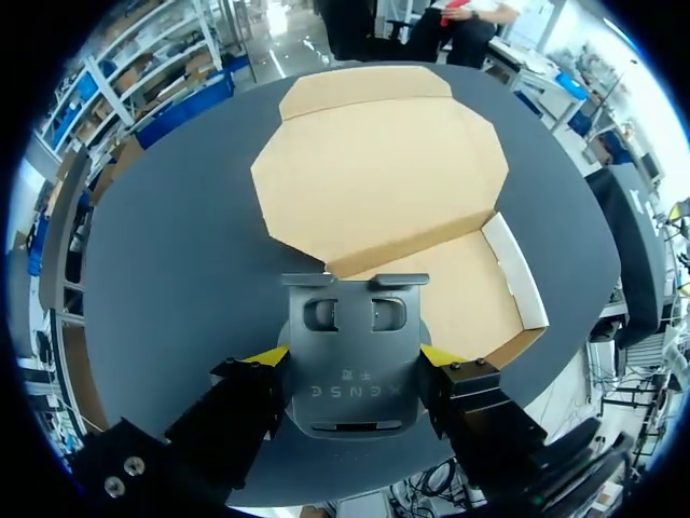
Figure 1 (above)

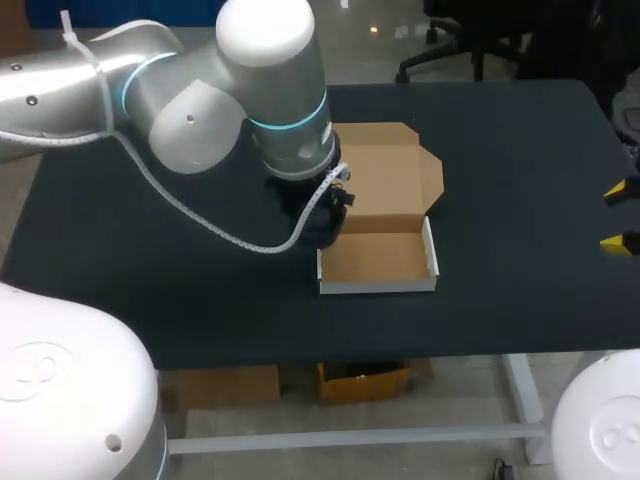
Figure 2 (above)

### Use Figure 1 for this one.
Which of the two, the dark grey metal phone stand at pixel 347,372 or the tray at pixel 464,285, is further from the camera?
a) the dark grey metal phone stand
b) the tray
b)

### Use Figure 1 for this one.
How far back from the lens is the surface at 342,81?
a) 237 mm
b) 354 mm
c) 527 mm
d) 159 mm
d)

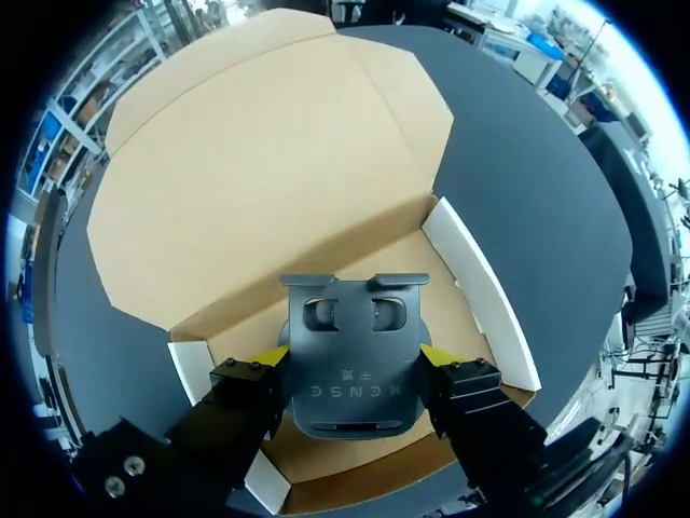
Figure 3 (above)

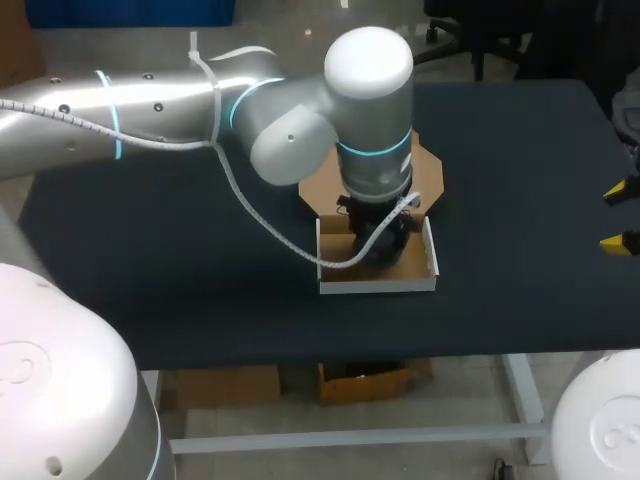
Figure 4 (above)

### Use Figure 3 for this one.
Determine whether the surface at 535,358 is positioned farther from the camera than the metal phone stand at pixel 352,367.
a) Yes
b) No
a)

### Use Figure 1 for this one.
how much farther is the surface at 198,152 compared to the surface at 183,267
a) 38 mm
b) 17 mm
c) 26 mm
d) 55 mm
d)

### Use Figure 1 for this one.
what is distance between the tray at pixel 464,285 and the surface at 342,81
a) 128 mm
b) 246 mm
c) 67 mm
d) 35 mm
b)

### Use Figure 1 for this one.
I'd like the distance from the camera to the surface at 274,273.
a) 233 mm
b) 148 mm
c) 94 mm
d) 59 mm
a)

